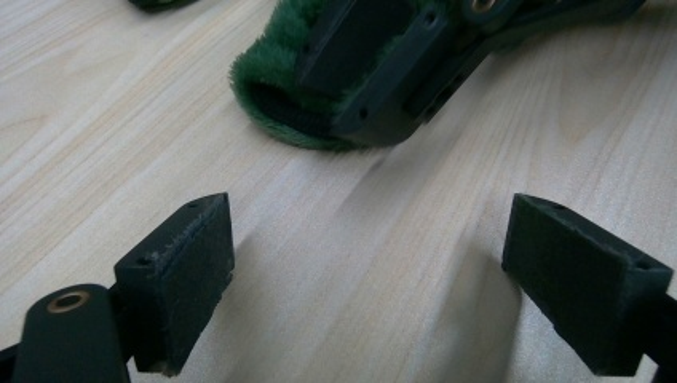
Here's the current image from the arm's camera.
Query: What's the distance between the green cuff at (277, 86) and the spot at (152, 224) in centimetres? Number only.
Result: 5.9
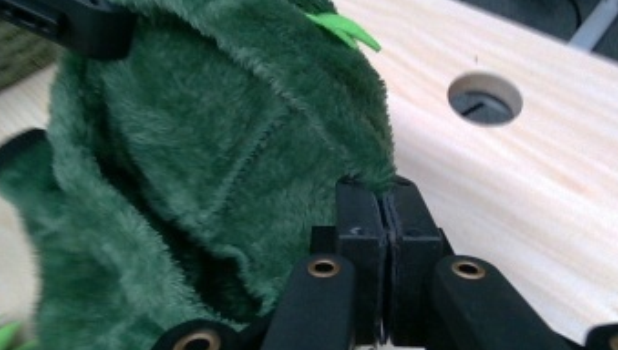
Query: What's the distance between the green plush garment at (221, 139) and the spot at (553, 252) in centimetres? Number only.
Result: 18.2
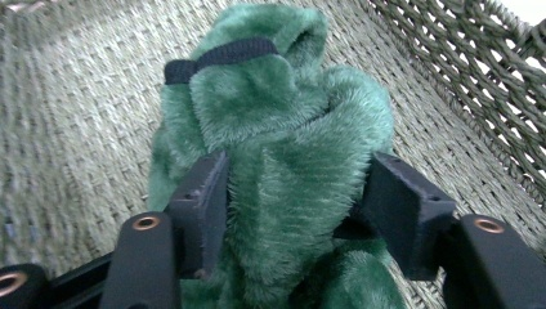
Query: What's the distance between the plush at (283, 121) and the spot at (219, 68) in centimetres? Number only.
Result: 3.4
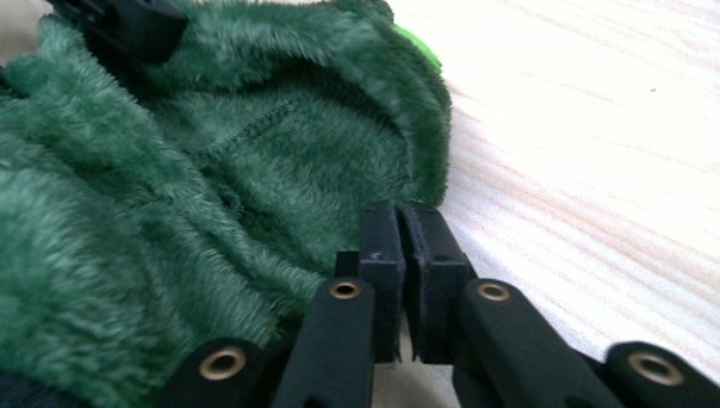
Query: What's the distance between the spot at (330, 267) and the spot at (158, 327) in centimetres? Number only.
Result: 4.1
